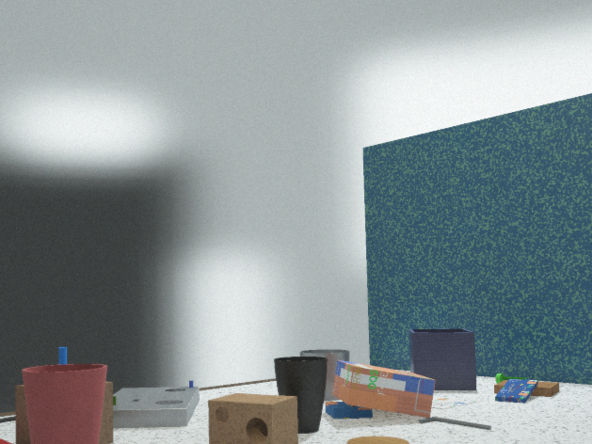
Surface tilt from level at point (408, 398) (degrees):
90
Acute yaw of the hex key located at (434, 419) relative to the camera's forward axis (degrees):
39
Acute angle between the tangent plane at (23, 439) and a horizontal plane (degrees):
90
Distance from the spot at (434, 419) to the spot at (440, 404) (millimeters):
124
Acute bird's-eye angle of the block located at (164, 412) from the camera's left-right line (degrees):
86
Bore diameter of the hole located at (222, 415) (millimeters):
16
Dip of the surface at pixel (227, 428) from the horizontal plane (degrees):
89
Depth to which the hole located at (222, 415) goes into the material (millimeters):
4
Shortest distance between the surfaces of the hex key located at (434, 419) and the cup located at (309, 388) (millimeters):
122
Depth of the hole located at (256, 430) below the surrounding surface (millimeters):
27
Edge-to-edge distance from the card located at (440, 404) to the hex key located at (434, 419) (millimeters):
84
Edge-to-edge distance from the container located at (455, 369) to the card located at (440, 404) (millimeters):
86
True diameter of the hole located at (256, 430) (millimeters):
25
